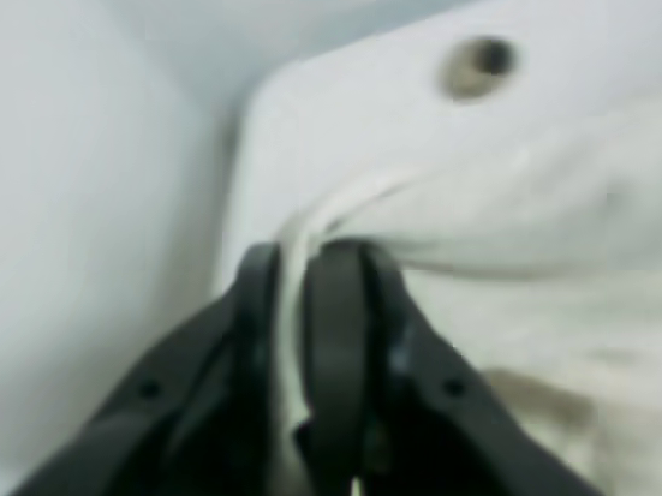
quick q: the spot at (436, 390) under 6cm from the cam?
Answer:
no
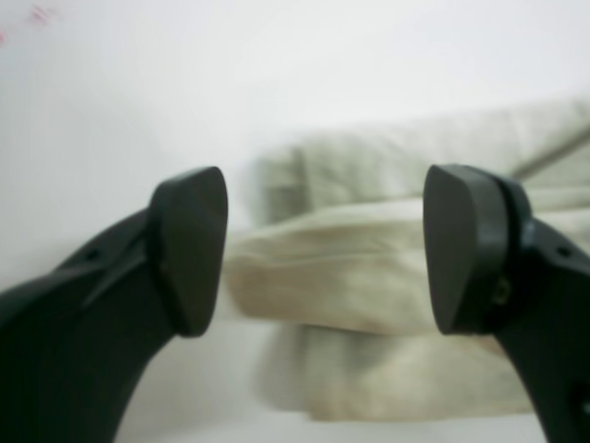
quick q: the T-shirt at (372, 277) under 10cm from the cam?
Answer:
no
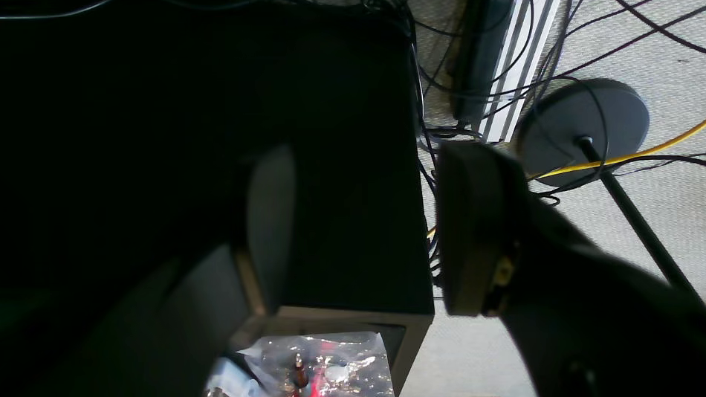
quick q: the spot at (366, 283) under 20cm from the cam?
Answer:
no
